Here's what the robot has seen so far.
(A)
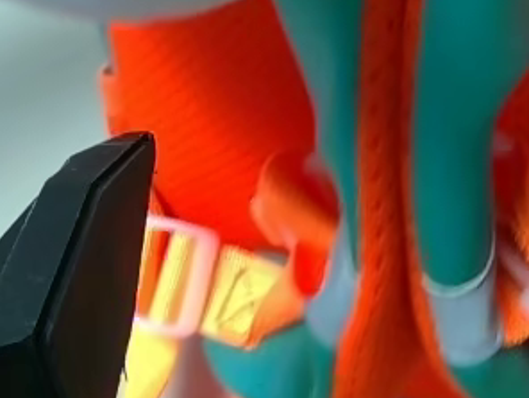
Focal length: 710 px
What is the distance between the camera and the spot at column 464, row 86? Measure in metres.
0.109 metres.
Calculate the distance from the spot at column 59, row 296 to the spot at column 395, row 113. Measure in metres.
0.060 metres.
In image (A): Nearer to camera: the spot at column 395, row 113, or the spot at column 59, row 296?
The spot at column 59, row 296.
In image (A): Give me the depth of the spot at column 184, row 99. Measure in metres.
0.168 metres.
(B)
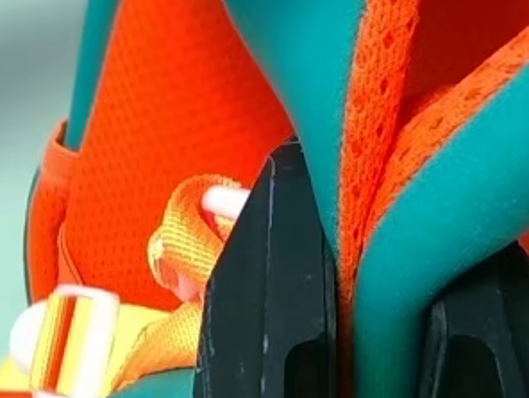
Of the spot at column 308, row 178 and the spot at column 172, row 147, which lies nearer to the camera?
The spot at column 308, row 178.
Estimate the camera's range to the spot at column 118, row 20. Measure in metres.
0.162 metres.
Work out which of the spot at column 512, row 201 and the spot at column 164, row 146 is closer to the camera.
The spot at column 512, row 201.
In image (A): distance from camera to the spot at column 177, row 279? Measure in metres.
0.186 metres.
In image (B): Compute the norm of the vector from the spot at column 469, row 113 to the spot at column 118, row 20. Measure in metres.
0.106 metres.
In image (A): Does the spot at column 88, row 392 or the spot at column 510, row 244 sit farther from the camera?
The spot at column 510, row 244.
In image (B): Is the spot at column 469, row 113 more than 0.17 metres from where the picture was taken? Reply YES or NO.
NO.
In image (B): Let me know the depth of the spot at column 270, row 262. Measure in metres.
0.091 metres.
